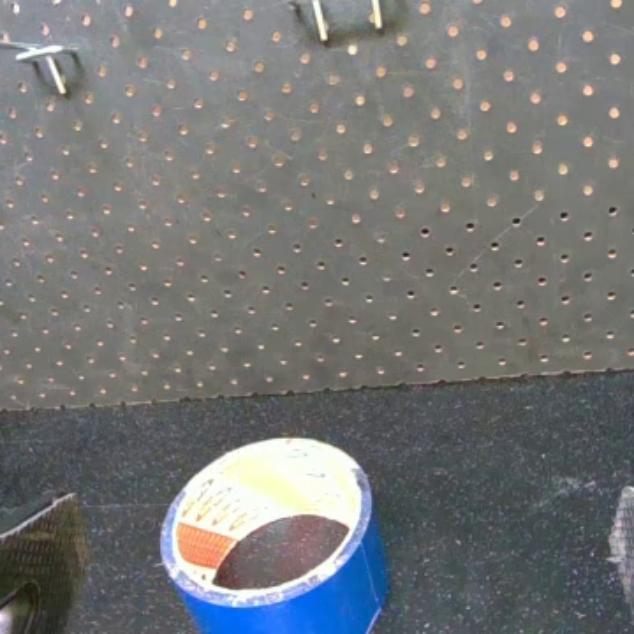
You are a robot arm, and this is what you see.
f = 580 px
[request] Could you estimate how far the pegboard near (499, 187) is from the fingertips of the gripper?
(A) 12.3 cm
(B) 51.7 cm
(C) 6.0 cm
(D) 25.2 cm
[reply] D
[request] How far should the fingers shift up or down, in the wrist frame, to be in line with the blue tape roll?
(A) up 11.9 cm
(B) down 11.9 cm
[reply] B
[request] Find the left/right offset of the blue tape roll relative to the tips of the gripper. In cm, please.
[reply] Left 0.8 cm
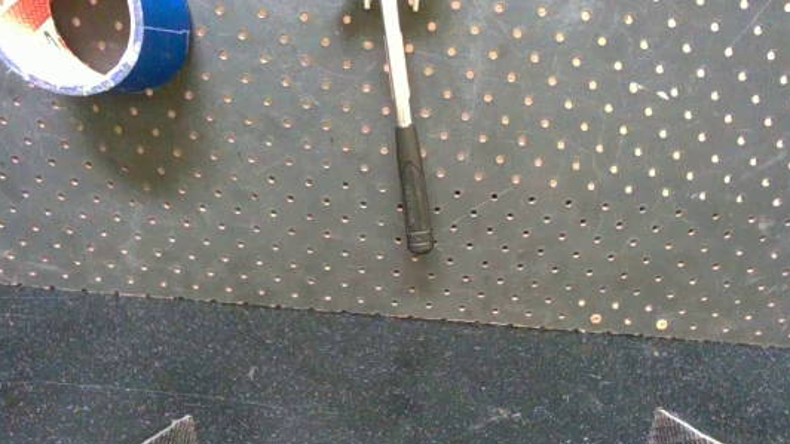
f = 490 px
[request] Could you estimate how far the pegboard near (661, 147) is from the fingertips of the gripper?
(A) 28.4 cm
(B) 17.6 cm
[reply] A
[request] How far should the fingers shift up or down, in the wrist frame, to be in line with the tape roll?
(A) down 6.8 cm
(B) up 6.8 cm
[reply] B
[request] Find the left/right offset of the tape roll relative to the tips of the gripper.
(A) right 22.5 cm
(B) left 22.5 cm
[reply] B
